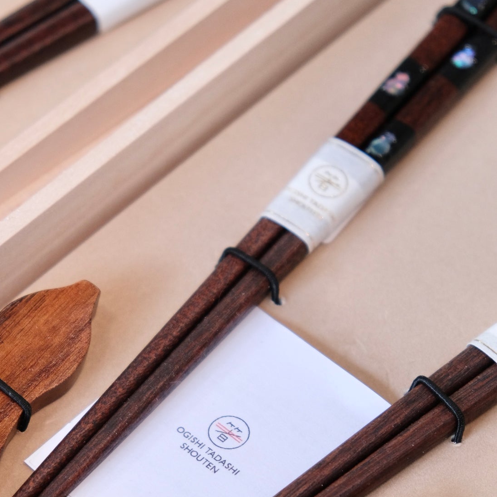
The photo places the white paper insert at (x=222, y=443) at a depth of 14.5in.
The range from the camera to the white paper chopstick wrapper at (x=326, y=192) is 15.7in.
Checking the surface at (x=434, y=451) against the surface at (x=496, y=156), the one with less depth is the surface at (x=434, y=451).
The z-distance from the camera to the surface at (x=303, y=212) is 15.5in.
